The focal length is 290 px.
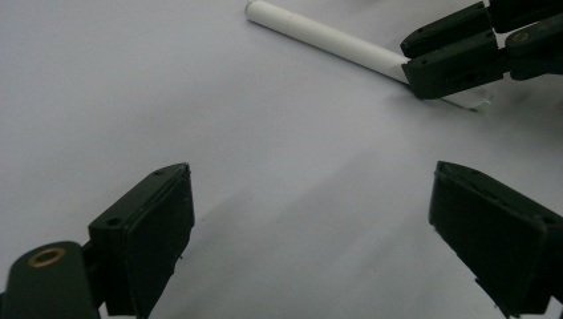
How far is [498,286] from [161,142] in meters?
0.132

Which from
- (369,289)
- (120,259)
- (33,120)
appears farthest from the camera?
(33,120)

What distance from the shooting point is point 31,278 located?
0.053 m

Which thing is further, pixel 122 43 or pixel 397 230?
pixel 122 43

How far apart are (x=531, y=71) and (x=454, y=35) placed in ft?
0.141

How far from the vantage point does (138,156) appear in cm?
13.0

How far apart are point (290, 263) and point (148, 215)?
0.065 meters

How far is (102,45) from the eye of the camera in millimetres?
159

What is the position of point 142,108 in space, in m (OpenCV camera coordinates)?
(-0.069, -0.026, 0.142)

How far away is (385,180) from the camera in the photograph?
135 mm

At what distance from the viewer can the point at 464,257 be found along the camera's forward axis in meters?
0.078

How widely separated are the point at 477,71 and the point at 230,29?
0.133 meters

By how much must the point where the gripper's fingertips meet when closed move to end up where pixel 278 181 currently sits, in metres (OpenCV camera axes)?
(-0.011, 0.002, 0.017)

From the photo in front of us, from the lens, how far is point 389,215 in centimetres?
12.7

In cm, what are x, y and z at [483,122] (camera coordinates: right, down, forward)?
(11.0, -2.0, 15.5)

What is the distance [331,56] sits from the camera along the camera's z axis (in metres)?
0.170

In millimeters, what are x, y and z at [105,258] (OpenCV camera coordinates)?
(-37, 21, 60)

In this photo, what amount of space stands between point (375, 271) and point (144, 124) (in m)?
0.123

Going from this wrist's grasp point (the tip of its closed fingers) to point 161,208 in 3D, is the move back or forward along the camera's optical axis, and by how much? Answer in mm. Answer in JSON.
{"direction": "back", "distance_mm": 41}

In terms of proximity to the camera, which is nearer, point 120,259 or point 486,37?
point 120,259

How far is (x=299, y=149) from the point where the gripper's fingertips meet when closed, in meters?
0.028

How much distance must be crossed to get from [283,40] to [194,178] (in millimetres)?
100

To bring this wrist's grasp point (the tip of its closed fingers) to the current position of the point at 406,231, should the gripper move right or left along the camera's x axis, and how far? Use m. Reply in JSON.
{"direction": "right", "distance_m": 0.044}

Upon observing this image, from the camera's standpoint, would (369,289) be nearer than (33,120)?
Yes

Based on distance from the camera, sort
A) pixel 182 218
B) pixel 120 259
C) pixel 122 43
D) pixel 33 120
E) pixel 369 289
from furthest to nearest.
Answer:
pixel 122 43 → pixel 33 120 → pixel 369 289 → pixel 182 218 → pixel 120 259

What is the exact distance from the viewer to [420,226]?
12.5cm

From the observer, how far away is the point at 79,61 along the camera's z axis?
153 mm
